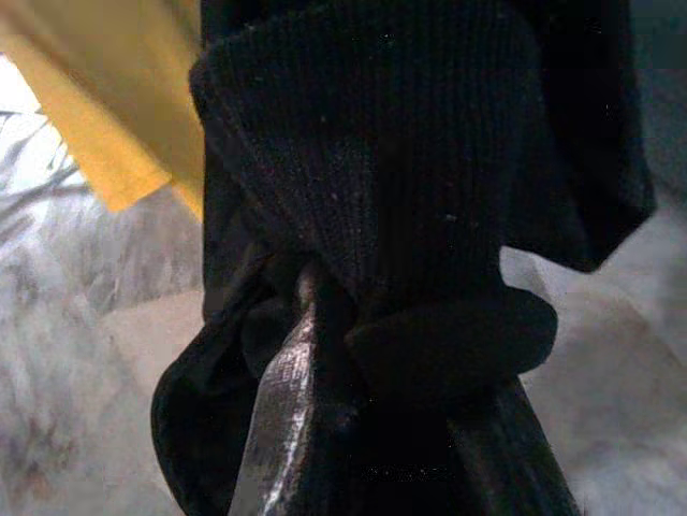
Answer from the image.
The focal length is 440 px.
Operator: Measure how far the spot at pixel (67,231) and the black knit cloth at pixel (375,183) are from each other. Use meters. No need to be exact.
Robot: 1.34 meters.
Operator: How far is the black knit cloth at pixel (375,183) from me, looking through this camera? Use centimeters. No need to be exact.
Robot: 6 centimeters.
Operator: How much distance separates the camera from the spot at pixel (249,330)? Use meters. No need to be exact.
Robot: 0.11 meters.
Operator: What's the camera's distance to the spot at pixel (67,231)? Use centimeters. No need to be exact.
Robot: 116 centimeters.
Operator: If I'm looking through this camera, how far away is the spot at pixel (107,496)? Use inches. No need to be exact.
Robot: 30 inches.
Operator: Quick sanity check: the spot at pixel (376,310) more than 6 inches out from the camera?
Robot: No.
